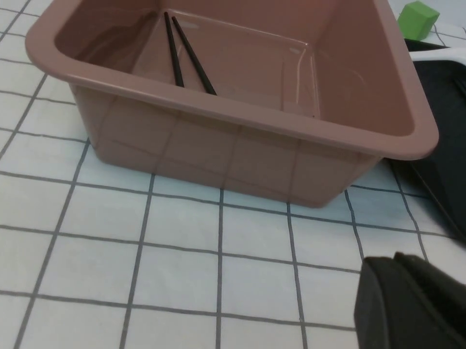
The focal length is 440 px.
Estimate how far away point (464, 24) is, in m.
0.631
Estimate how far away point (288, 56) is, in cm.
46.2
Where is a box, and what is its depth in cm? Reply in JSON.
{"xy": [230, 111], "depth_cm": 22.0}
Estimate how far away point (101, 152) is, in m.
0.285
